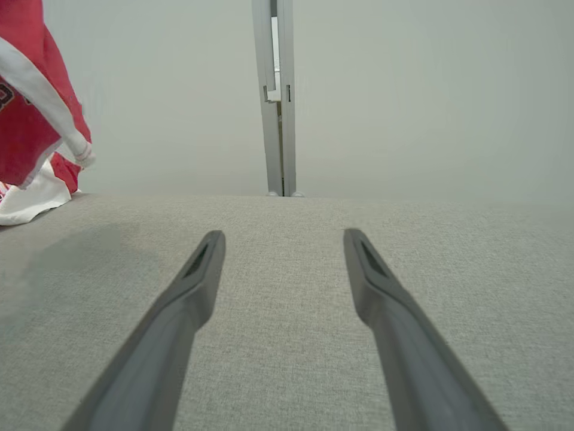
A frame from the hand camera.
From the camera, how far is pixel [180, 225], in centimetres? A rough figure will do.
38 cm
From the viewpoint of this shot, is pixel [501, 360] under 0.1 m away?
no
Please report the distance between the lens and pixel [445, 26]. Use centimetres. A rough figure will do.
56 cm
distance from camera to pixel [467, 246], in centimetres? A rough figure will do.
33 cm
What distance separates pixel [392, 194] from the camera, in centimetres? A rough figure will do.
74 cm
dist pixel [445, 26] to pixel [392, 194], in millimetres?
359 mm
